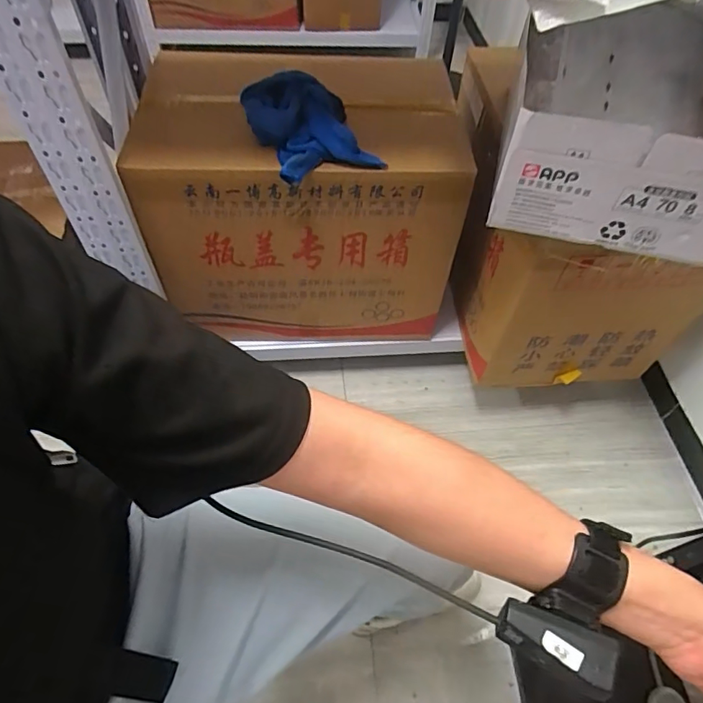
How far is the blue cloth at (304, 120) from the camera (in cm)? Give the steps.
Endpoints: (242, 90), (386, 167)
True span ≈ 27.6 cm
Span in the image = √((386 - 242)² + (167 - 90)²) = 163 px
Focal length ≈ 500 px
Distance = focal length × true span / span in the image = 500 × 27.6 / 163 = 84.7 cm
